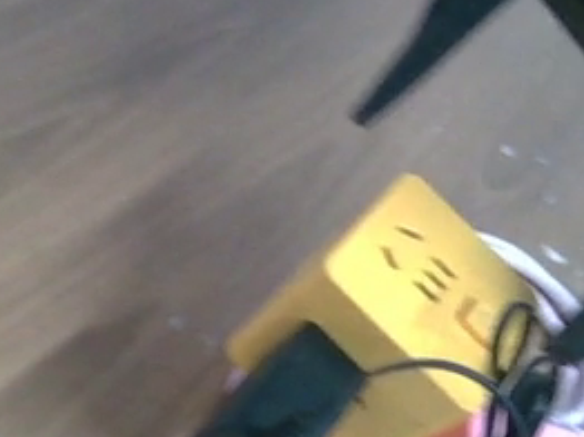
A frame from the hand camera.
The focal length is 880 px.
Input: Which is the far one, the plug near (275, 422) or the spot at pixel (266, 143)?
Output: spot at pixel (266, 143)
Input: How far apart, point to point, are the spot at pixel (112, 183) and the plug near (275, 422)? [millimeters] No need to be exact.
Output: 141
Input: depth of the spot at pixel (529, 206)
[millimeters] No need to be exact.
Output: 467
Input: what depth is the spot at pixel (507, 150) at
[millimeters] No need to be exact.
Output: 482
